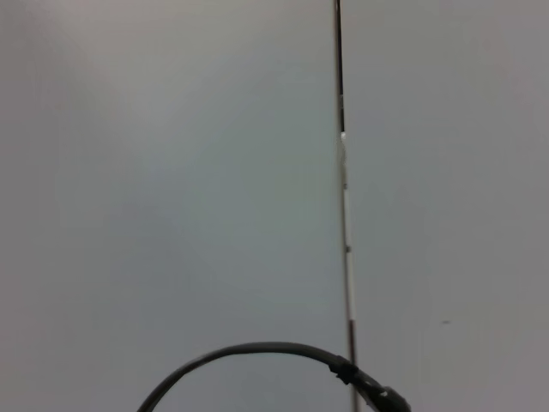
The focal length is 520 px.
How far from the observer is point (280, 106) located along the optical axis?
1.581 feet

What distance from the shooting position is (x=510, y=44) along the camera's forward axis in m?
0.439

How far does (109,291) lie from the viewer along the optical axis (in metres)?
0.499

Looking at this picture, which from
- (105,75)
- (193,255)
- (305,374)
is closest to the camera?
(305,374)

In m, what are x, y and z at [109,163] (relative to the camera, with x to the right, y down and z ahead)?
(-0.170, -0.043, 0.519)

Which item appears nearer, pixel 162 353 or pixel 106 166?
pixel 162 353

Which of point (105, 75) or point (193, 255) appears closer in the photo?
point (193, 255)

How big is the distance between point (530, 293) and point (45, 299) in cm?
43.9

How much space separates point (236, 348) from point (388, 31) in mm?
311

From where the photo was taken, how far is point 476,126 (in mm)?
435

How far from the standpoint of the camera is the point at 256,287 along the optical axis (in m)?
0.459

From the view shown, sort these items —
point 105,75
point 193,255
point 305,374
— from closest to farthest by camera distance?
point 305,374 → point 193,255 → point 105,75

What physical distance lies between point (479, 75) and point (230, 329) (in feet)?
1.001

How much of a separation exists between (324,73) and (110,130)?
222mm

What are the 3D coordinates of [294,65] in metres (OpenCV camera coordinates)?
(0.013, -0.132, 0.485)

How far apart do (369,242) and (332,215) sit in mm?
39

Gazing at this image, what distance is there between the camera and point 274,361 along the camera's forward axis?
1.458ft

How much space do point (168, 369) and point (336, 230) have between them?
0.196m

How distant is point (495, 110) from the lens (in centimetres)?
43.3

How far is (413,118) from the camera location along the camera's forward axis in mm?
449

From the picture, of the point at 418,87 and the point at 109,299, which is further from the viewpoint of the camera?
the point at 109,299

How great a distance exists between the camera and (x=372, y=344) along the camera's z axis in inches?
16.77

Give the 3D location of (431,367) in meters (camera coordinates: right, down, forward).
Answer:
(0.119, 0.126, 0.412)
